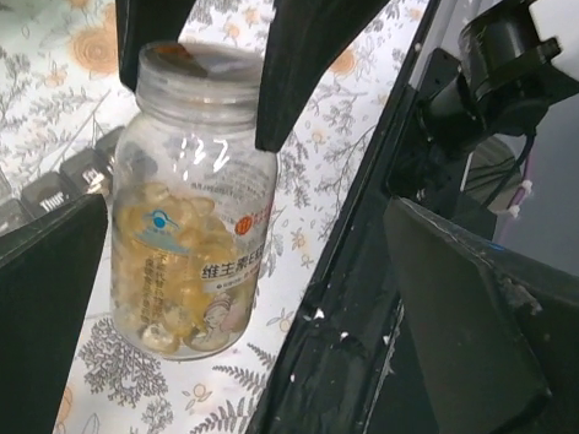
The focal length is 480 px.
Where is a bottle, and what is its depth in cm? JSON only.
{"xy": [193, 182], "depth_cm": 12.8}
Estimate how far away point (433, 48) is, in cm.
52.0
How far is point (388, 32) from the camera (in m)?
0.509
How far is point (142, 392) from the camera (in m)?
0.293
